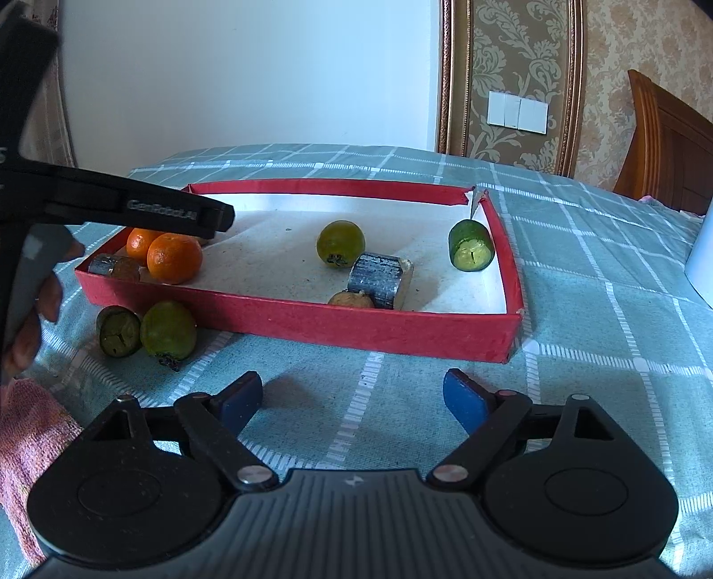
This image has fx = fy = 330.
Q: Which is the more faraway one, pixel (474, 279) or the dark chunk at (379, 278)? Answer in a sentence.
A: Between pixel (474, 279) and the dark chunk at (379, 278), the more distant from the lens is pixel (474, 279).
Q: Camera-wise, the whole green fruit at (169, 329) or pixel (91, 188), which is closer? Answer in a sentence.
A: The nearer to the camera, of the whole green fruit at (169, 329) and pixel (91, 188), is pixel (91, 188).
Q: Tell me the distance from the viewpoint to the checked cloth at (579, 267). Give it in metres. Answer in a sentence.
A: The checked cloth at (579, 267) has a depth from the camera of 0.254 m.
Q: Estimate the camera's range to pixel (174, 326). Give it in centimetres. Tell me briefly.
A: The range from the camera to pixel (174, 326) is 16.1 cm.
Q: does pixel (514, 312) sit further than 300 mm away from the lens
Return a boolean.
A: false
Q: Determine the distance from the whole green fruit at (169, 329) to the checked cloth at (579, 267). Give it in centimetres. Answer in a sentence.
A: The actual distance between the whole green fruit at (169, 329) and the checked cloth at (579, 267) is close to 32.4 cm.
